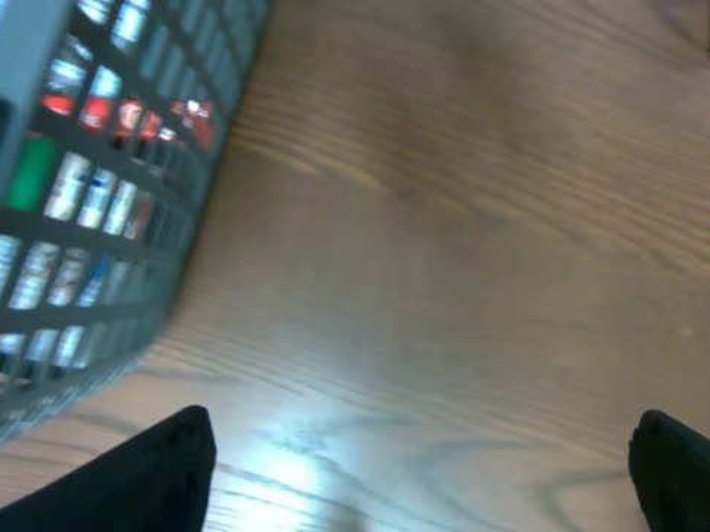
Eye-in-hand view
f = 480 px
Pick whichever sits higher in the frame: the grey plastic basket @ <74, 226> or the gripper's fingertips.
the grey plastic basket @ <74, 226>
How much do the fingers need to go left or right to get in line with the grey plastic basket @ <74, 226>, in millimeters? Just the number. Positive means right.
-140
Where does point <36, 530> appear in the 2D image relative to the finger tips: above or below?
below
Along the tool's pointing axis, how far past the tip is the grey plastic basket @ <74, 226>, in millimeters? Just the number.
107
